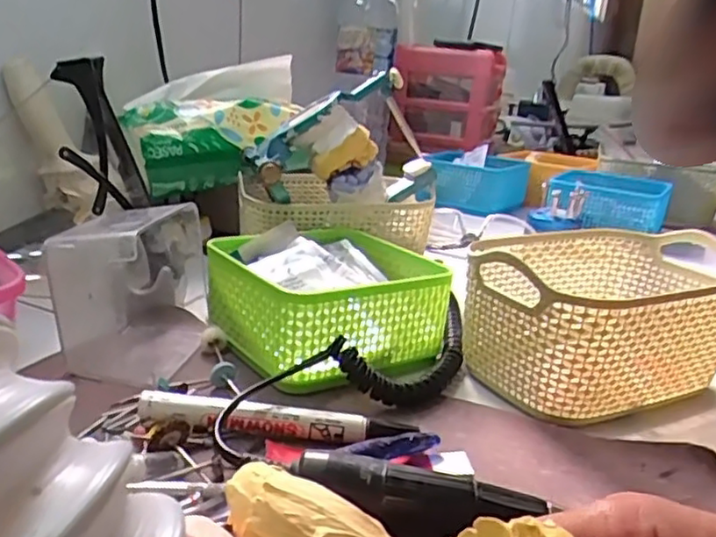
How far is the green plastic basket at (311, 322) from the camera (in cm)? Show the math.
Opposite edges: (208, 319), (449, 301)
True size ≈ 16.5 cm
Size in pixels = sqrt((449 - 208)^2 + (319 - 301)^2) = 242 px
Focal length ≈ 670 px
Distance from the camera = focal length * true size / size in pixels = 670 * 16.5 / 242 = 45.7 cm
